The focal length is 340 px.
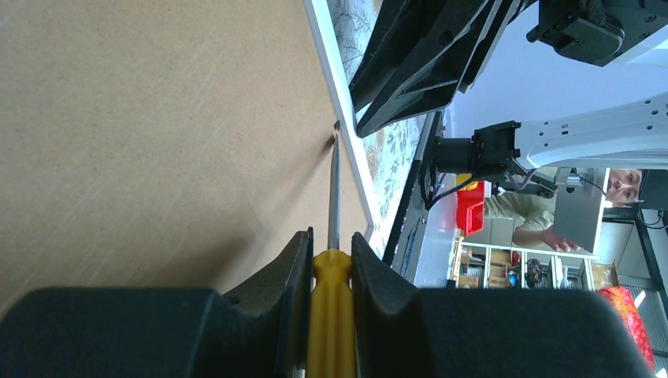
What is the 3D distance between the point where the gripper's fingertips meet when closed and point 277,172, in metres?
0.038

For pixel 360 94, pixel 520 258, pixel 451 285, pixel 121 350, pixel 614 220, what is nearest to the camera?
pixel 121 350

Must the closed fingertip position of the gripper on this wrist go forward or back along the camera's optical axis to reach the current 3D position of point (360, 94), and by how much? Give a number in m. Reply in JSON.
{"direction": "forward", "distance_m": 0.082}

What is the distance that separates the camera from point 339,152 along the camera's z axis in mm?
220

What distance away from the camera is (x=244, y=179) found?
5.37 inches

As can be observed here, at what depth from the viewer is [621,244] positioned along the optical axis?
4412 mm

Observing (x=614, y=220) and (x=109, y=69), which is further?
(x=614, y=220)

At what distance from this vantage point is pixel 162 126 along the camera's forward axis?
0.102m

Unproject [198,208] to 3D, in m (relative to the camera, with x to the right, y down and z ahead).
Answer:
(-0.047, 0.005, 0.115)

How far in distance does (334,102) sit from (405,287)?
14.6 centimetres

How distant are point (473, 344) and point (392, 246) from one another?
411 millimetres

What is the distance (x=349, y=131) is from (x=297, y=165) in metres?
0.062

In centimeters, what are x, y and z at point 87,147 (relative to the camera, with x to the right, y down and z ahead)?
(-6.2, -1.1, 8.3)

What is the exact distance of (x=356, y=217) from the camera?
25.3cm

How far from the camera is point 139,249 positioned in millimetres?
97

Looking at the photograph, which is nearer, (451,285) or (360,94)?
(360,94)

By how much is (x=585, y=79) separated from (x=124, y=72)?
2.942ft

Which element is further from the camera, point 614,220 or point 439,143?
point 614,220

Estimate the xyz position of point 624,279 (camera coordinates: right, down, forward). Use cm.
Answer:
(356.4, 106.8, 413.5)

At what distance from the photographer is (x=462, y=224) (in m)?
1.071

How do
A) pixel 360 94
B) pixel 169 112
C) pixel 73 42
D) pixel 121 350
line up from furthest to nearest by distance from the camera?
pixel 360 94
pixel 169 112
pixel 73 42
pixel 121 350

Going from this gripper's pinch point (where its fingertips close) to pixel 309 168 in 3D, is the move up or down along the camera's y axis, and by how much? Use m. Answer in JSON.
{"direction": "up", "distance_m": 0.032}

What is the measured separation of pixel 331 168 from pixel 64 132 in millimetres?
125

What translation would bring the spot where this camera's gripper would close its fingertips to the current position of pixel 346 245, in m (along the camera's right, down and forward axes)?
(0.010, 0.018, 0.090)

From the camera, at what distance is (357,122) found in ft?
0.761

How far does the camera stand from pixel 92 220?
0.279 ft

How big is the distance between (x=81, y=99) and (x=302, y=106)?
4.14 inches
